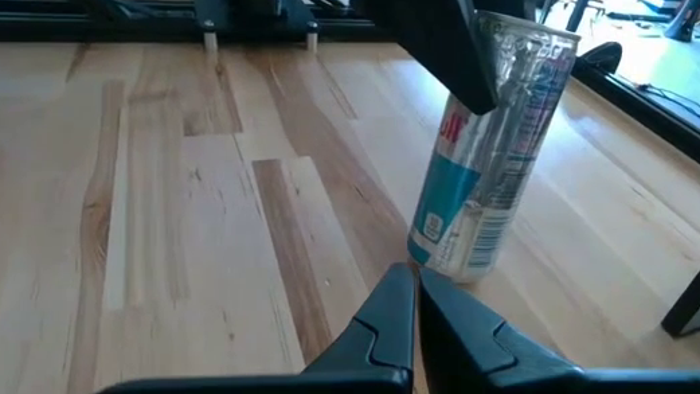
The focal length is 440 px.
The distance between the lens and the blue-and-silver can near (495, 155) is 21 cm.
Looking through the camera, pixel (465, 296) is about 8 cm away.
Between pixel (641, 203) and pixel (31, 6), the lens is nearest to pixel (641, 203).
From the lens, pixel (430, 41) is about 20 cm away.
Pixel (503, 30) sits 19 cm from the camera.
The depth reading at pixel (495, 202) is 22 cm.
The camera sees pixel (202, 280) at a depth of 24 cm.
